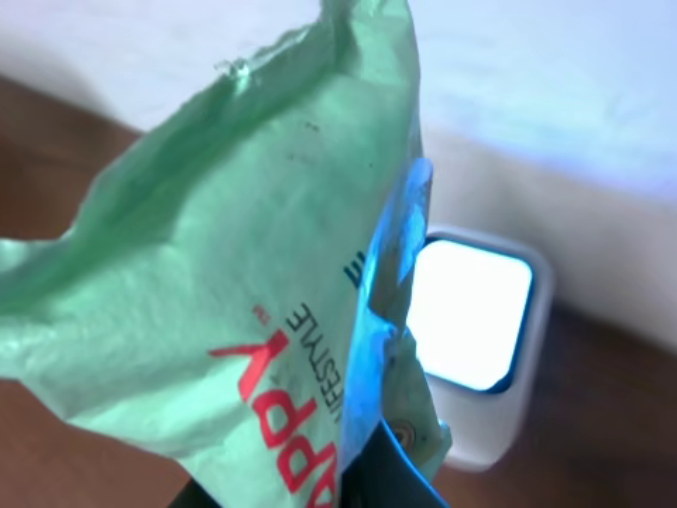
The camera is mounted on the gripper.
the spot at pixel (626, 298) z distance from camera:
33.6 cm
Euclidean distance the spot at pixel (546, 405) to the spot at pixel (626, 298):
9.3 cm
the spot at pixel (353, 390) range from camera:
7.4 cm
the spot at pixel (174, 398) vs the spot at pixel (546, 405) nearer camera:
the spot at pixel (174, 398)
